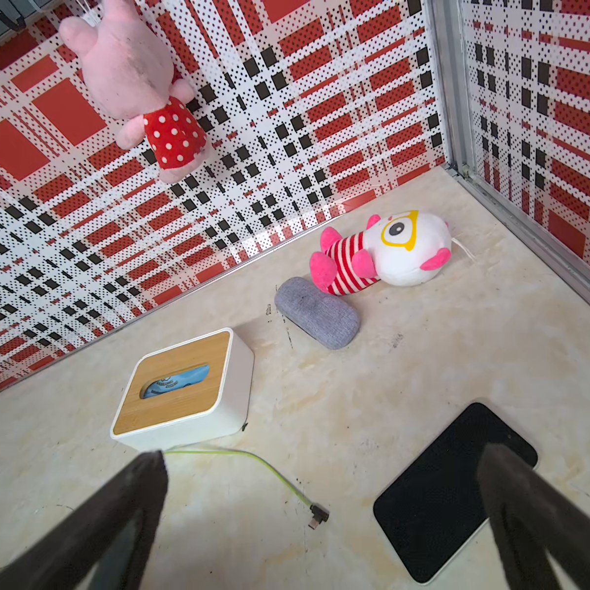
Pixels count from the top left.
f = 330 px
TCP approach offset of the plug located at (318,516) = 138 millimeters.
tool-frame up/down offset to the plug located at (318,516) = Down by 247 millimeters.
